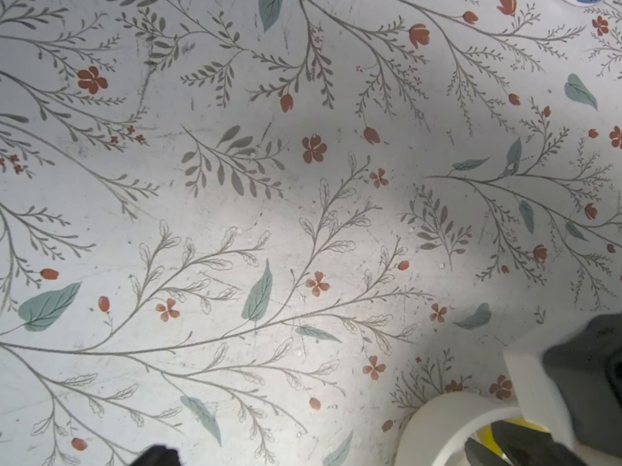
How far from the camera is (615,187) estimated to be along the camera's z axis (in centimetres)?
26.1

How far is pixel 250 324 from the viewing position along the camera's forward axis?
0.227 m

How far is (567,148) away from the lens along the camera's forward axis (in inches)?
10.20

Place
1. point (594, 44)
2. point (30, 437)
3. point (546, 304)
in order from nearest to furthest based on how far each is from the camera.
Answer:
point (30, 437), point (546, 304), point (594, 44)

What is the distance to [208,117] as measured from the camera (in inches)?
9.20

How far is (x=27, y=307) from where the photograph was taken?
216 millimetres

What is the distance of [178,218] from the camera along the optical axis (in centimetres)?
22.8

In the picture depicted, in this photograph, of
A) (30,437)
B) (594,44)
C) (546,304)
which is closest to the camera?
(30,437)

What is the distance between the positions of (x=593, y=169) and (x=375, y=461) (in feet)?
0.827

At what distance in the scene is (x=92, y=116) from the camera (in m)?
0.227

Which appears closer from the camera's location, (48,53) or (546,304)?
(48,53)

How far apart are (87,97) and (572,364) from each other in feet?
0.855

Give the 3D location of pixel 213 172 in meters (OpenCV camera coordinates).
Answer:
(-0.056, -0.033, 0.232)

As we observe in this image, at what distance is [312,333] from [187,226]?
0.095m

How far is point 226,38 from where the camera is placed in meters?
0.239

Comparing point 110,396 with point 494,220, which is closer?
point 110,396

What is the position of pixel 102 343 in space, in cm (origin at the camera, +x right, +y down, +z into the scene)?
(-11.4, 5.8, 21.8)

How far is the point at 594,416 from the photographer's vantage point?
0.095 m

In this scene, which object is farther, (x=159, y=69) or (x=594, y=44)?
(x=594, y=44)

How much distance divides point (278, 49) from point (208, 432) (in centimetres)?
22.1

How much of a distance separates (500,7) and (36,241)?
1.073 feet

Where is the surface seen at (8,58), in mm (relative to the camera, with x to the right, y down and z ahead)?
(-162, -88, 225)

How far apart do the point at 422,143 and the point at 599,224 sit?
0.493ft
